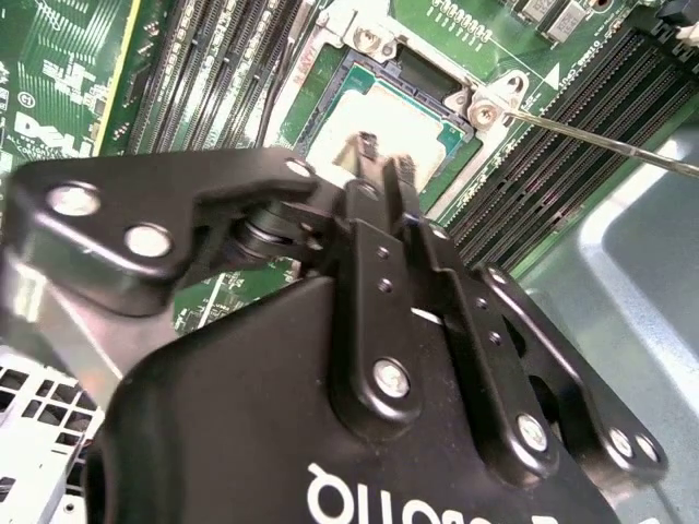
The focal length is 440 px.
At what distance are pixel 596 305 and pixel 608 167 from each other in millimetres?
51

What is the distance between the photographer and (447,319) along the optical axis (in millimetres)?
101

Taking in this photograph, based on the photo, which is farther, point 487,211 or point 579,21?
point 487,211

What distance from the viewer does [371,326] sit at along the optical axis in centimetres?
7.6

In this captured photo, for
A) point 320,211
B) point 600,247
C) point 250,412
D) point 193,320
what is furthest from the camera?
point 193,320

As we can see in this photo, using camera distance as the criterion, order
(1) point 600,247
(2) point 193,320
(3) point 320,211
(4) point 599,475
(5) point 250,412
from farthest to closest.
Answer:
(2) point 193,320, (1) point 600,247, (3) point 320,211, (4) point 599,475, (5) point 250,412

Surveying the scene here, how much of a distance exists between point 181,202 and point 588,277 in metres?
0.15

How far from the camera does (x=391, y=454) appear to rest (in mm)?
66

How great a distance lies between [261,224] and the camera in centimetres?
11.3

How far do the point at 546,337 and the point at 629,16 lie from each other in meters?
0.10

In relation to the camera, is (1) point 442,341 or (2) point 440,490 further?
(1) point 442,341

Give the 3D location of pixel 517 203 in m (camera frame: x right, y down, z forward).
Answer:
(0.067, -0.022, 0.170)

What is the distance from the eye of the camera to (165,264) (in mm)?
69

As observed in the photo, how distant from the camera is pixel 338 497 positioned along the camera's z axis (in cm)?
5.7

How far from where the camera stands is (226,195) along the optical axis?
94 mm

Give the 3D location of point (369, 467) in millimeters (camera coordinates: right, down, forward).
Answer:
(3, 30, 62)

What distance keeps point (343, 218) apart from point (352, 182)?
0.064 ft

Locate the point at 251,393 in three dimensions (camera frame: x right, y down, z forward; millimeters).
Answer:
(-14, 19, 63)

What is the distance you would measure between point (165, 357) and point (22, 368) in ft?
0.78

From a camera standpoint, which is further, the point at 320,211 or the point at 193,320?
the point at 193,320

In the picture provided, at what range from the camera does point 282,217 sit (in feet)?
0.37

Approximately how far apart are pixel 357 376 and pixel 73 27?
0.456ft

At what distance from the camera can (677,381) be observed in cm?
12.5
